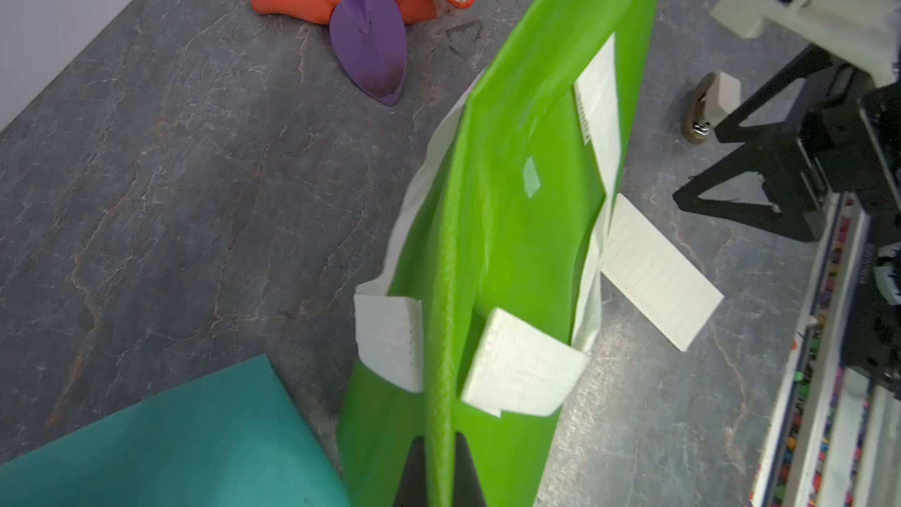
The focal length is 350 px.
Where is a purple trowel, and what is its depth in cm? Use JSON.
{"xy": [368, 38], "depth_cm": 32.7}
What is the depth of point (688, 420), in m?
0.299
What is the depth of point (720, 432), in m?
0.299
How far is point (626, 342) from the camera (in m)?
0.309
